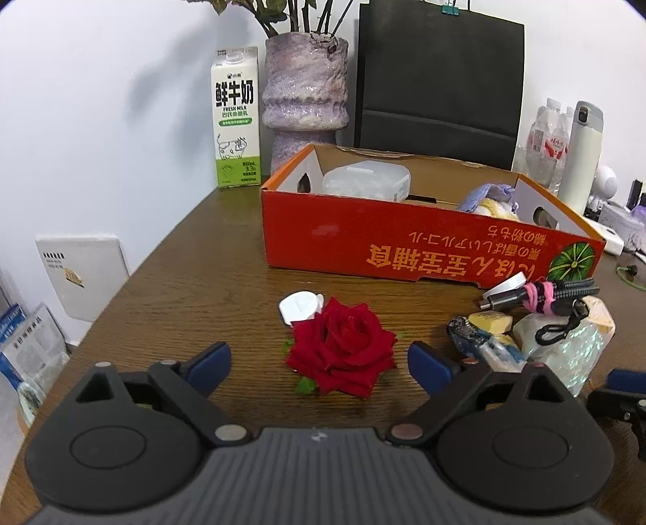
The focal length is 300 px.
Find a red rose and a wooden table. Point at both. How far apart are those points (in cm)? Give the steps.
Red rose: at (341, 349), depth: about 15.1 cm
Wooden table: at (194, 263), depth: about 27.3 cm
Difference in the image plane: about 14.1 cm
Depth difference = 27.3 - 15.1 = 12.2 cm
Straight-line distance = sqrt(difference in the image plane^2 + depth difference^2) = sqrt(14.1^2 + 12.2^2) = 18.6 cm
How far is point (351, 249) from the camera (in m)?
0.240
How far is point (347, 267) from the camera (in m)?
0.251
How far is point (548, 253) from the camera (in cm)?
20.9
